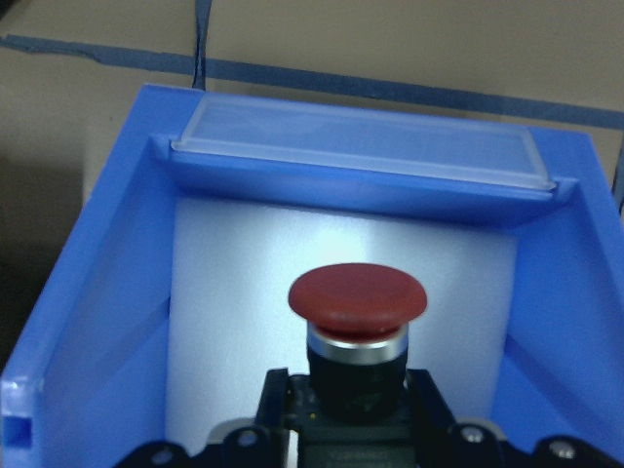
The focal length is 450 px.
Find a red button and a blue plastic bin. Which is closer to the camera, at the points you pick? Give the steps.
Red button: at (356, 301), depth ≈ 12.6 cm
Blue plastic bin: at (85, 374), depth ≈ 15.2 cm
Compare the depths: 12.6 < 15.2
Answer: red button
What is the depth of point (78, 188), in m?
0.256
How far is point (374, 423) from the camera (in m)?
0.127
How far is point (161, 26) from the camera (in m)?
0.240
